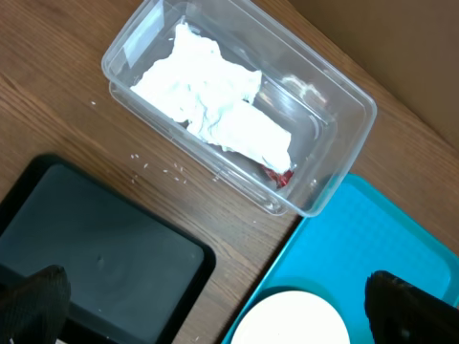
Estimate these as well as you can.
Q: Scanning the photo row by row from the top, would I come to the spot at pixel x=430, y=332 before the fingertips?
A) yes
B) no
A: B
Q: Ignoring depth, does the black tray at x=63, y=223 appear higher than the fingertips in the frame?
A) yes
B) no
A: A
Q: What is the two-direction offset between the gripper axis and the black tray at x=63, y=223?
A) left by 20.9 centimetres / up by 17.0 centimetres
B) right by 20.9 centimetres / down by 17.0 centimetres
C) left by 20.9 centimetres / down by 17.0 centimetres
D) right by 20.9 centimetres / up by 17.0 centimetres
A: C
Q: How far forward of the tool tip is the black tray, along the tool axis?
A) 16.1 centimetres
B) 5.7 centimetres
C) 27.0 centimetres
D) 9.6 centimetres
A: C
